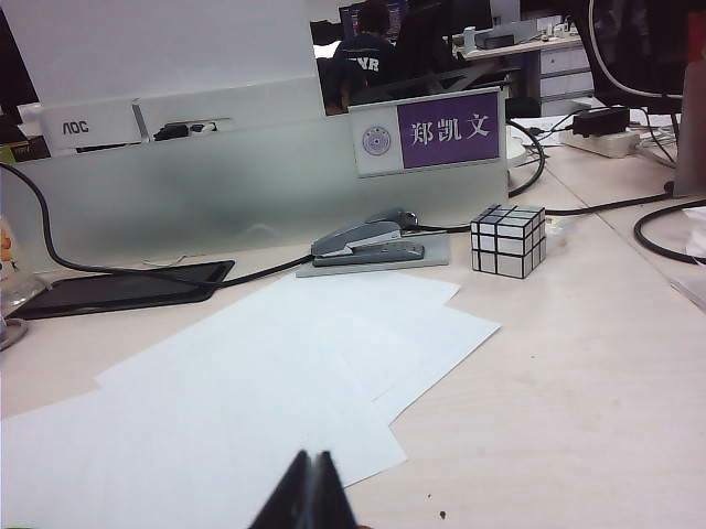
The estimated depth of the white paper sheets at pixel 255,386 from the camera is 415 millimeters.
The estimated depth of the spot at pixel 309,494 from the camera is 304 millimeters.
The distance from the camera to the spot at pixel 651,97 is 723 millimeters.
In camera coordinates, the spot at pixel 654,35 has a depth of 687 millimeters.
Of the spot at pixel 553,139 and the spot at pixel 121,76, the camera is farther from the spot at pixel 553,139.
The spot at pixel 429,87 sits 739 millimeters from the camera.
